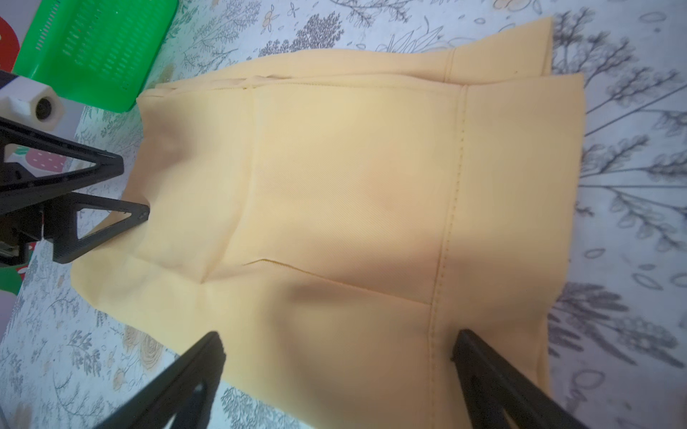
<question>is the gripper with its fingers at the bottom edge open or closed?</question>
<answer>it's open, with its two dark fingers spread well apart.</answer>
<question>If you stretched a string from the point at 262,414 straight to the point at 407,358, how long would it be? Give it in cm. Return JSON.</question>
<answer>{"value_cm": 9.9}</answer>
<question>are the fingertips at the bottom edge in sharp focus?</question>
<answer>no, they're dark and blurry.</answer>
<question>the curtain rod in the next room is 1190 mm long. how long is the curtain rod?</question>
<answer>1190 mm</answer>
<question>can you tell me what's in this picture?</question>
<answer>a folded pale yellow-orange piece of fabric with stitched seams lies on a surface with a plant-pattern print, with a bright green plastic container at the top left, a black gripper reaching in from the left and two dark fingertips at the bottom.</answer>
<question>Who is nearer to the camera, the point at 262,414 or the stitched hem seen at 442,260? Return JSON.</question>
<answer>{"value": "stitched hem seen at 442,260"}</answer>
